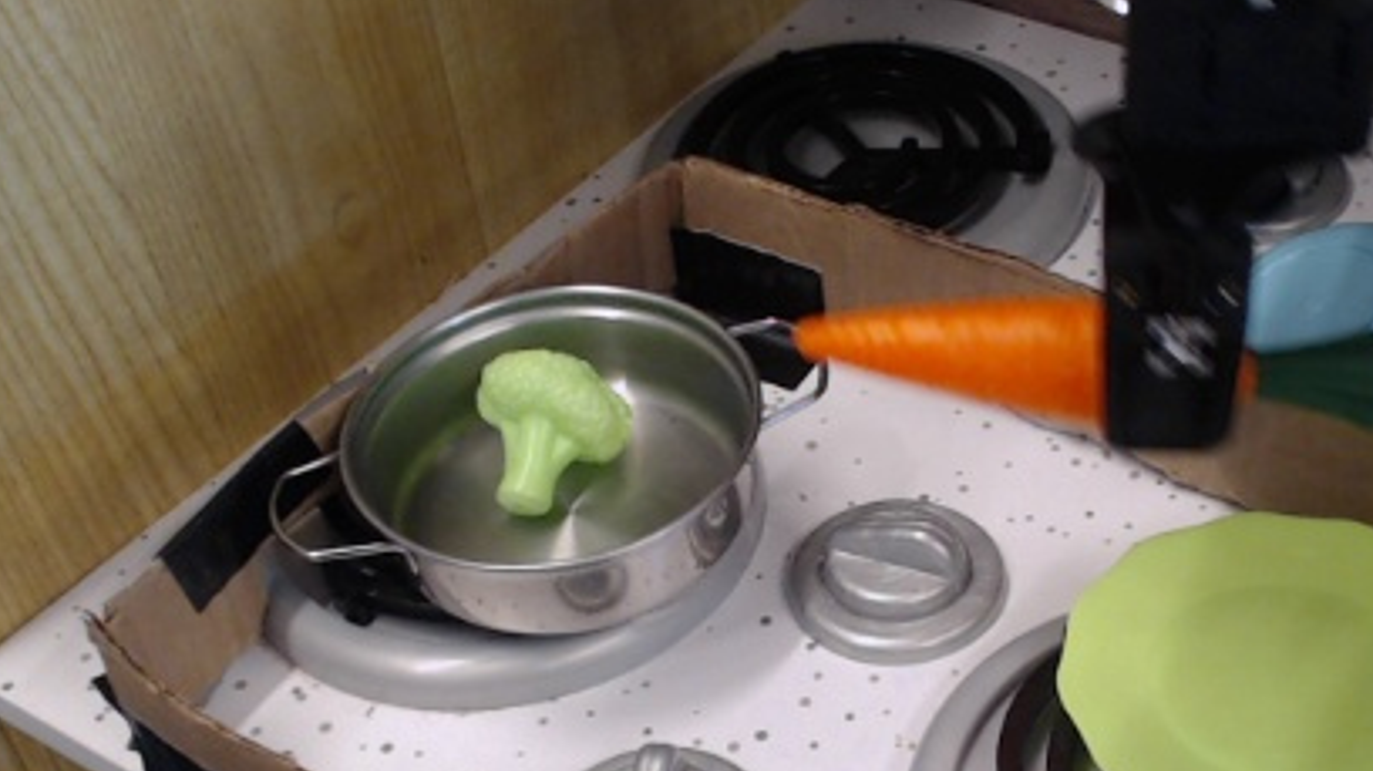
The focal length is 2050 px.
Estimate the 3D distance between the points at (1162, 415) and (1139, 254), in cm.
4.3
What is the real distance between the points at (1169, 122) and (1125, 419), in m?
0.060
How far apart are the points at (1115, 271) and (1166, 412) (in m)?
0.040
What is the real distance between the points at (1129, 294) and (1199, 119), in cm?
3.5
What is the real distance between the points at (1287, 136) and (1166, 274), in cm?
3.5
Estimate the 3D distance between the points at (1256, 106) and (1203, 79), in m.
0.012
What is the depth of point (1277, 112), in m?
0.385
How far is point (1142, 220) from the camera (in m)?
0.437
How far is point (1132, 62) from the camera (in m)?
0.381
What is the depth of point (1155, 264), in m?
0.387
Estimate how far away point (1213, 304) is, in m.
0.380
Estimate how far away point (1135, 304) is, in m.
0.393
